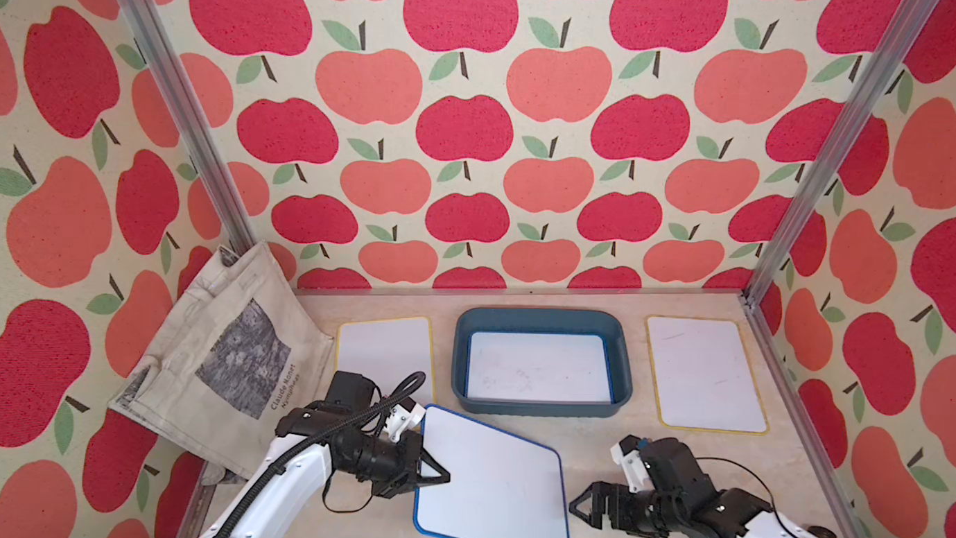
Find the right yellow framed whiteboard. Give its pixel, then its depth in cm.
(704, 379), 106.8 cm
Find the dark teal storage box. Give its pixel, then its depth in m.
(609, 322), 1.086 m
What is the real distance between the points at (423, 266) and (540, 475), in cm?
57.5
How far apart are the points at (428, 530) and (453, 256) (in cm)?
67.9
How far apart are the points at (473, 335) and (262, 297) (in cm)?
43.6
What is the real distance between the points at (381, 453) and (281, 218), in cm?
66.3
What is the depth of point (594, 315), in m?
1.098
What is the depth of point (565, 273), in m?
1.244
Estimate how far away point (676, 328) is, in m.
1.173
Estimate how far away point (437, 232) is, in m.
1.146
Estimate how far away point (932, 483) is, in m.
0.765
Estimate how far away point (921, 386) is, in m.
0.786
